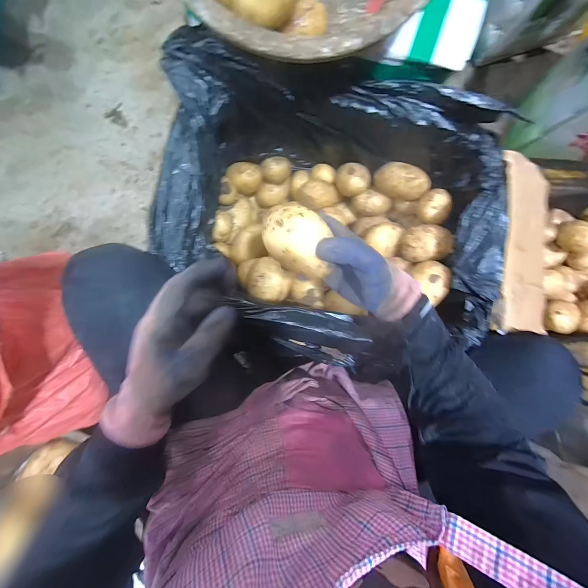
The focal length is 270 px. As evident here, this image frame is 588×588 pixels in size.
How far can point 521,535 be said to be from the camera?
210mm

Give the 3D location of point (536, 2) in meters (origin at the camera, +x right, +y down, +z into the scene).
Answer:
(0.614, -0.738, 0.675)

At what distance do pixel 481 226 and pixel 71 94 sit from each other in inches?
40.08

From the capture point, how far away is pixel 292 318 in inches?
14.39

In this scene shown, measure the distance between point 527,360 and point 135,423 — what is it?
0.464 meters

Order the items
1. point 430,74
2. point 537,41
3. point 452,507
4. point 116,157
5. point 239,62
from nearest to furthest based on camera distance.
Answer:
point 452,507 → point 239,62 → point 430,74 → point 116,157 → point 537,41

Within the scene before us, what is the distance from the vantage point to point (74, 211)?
2.244ft

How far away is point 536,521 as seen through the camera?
0.697ft

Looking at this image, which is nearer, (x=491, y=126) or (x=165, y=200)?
(x=165, y=200)

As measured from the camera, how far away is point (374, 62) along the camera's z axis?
1.355ft

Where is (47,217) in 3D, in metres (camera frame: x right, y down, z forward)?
(-0.623, -0.193, 0.673)

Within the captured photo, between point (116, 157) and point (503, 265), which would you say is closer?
point (503, 265)

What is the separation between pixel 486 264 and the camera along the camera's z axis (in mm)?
399

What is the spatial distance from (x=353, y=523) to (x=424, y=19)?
0.657 metres

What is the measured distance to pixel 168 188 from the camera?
0.363 meters

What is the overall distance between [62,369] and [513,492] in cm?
53.0

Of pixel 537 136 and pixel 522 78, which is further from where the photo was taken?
pixel 522 78

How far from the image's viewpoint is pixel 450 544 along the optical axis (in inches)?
7.93

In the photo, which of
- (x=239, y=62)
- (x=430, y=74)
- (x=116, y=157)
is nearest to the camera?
(x=239, y=62)

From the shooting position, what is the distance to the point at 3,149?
0.672m

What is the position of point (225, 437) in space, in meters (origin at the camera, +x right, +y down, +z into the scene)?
(-0.088, 0.187, 0.346)

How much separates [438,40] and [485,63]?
25.58 inches

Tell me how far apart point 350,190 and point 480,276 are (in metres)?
0.273
